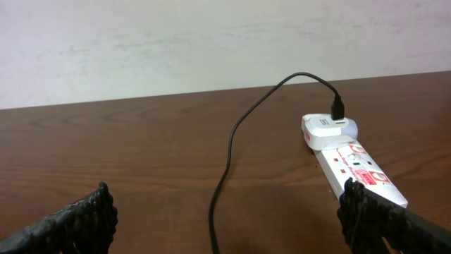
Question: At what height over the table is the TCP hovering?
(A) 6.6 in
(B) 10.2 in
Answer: A

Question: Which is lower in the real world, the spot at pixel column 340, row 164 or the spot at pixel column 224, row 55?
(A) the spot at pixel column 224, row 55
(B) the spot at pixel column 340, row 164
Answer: B

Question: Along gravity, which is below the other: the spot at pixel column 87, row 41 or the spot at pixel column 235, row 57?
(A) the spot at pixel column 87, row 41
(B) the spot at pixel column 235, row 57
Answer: B

